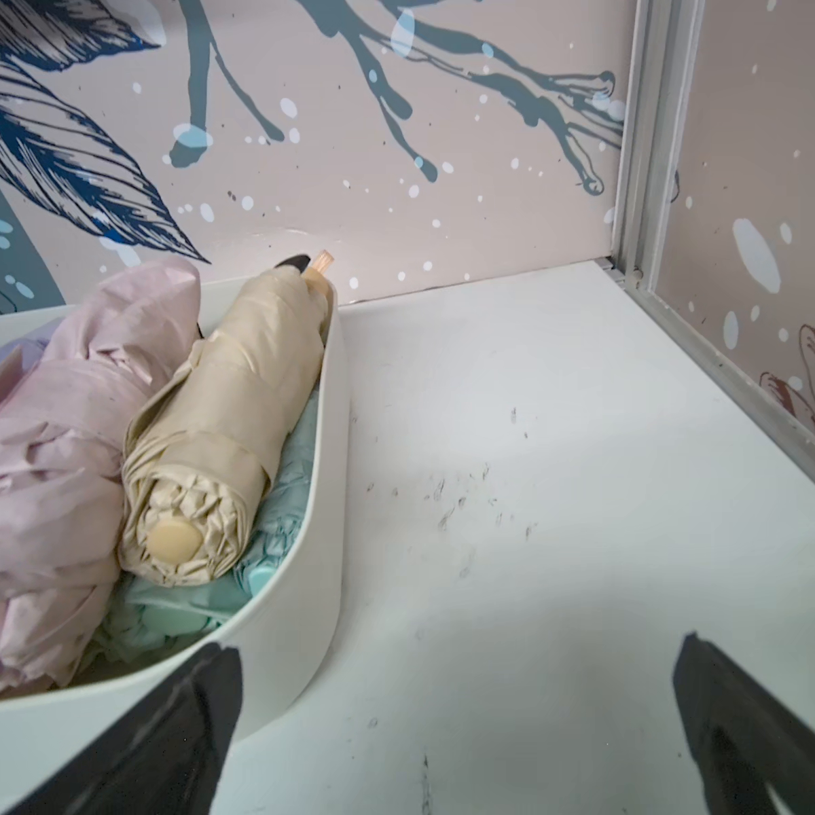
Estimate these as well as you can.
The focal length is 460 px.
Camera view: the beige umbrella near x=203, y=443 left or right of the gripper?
Left for the beige umbrella near x=203, y=443.

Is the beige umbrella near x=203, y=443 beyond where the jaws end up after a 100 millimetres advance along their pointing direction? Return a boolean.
false

